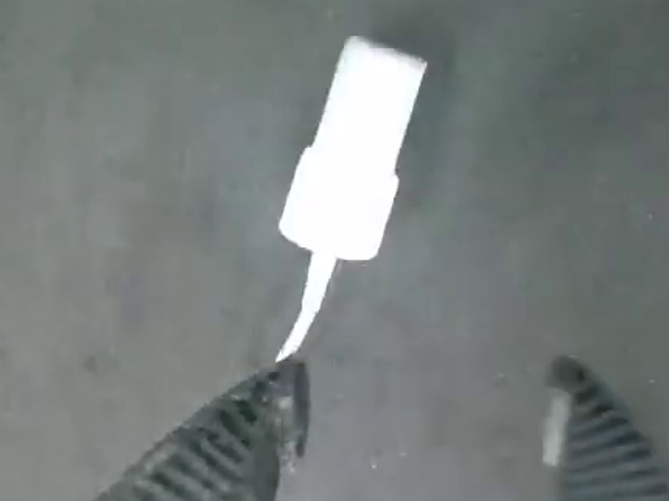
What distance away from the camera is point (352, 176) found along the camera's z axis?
152mm

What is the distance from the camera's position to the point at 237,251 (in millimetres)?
178

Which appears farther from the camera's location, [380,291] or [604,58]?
[380,291]

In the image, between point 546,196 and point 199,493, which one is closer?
point 199,493

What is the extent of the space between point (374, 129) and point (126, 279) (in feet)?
0.257

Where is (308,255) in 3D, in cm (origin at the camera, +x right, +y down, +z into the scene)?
(-0.6, 0.1, 17.5)

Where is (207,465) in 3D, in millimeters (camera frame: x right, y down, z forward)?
(-18, 31, 100)

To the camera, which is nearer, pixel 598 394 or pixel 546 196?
pixel 598 394

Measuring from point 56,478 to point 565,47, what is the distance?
185 mm

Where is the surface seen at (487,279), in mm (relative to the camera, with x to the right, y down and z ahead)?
(37, 7, 171)

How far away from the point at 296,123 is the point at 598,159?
0.223 ft

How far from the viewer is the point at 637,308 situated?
0.169 meters

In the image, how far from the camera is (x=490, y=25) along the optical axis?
0.488ft

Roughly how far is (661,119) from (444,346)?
0.073 meters

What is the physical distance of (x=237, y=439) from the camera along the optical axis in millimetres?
106

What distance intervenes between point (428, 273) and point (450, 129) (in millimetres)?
36

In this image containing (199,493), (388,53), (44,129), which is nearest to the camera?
(199,493)

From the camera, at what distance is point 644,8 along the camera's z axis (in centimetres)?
14.3

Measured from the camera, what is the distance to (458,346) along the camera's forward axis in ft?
0.588

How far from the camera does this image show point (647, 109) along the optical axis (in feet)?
0.495

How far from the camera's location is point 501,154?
0.522 feet

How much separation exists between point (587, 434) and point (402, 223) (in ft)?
0.252

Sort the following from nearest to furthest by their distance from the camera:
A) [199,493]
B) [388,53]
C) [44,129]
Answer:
[199,493], [388,53], [44,129]
